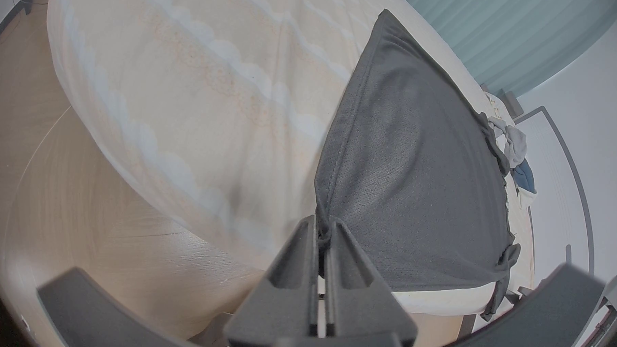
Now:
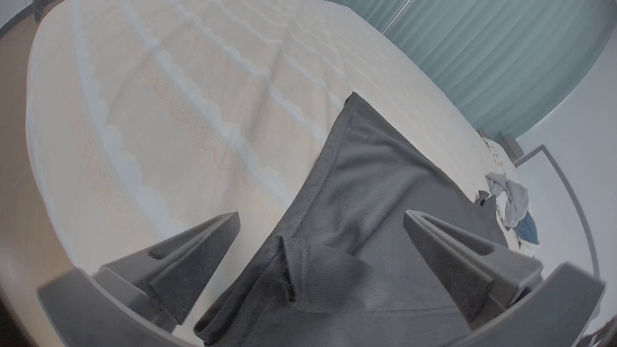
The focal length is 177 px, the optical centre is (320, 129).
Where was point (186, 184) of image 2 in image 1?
[252, 42]
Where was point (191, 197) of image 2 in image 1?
[258, 50]
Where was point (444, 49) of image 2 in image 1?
[448, 3]
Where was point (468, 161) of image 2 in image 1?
[470, 102]
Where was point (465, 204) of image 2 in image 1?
[468, 127]
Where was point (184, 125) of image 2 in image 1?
[242, 9]
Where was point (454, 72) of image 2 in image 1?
[458, 26]
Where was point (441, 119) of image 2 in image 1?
[444, 61]
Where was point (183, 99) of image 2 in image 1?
out of view
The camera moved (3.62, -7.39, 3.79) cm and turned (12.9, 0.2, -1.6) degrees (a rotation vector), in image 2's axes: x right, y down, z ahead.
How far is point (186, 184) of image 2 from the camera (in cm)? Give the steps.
In image 1: (252, 42)
Lens distortion: too large to triangulate
Estimated depth ≈ 9.4 cm
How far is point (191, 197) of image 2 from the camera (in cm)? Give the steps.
In image 1: (258, 50)
Lens distortion: too large to triangulate
Estimated depth ≈ 9.2 cm
